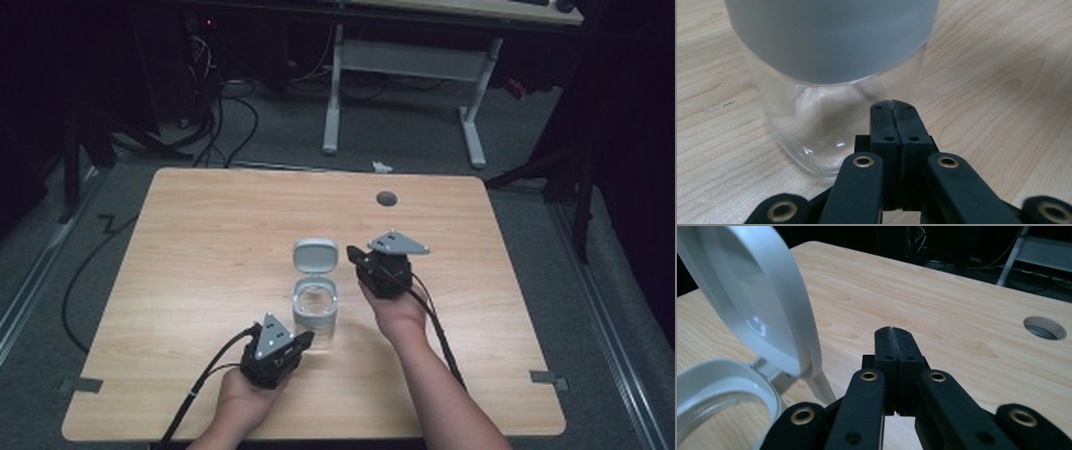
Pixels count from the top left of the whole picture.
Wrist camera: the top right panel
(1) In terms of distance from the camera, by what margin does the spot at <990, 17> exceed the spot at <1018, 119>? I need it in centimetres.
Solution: 9.6 cm
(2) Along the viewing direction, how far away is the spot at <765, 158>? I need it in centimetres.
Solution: 13.5 cm
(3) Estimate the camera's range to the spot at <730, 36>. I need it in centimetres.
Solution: 20.4 cm
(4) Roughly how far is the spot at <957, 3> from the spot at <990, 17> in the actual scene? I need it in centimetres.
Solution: 4.0 cm
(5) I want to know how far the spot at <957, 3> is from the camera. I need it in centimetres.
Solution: 28.7 cm
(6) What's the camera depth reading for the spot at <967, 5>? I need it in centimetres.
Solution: 28.8 cm
